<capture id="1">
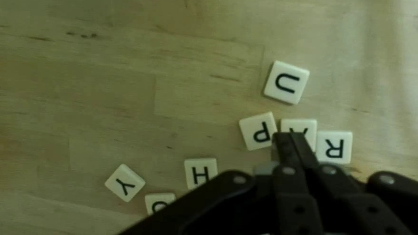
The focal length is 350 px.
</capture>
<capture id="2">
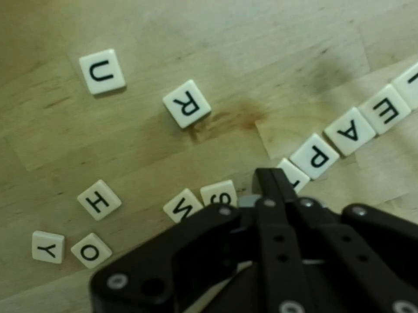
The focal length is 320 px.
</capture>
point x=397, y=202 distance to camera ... 175mm
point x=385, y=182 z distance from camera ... 172mm
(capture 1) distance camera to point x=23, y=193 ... 234mm
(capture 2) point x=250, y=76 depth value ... 159mm
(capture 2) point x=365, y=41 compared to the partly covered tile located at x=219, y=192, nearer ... Point x=365, y=41
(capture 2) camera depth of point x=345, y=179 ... 173mm
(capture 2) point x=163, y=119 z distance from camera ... 169mm
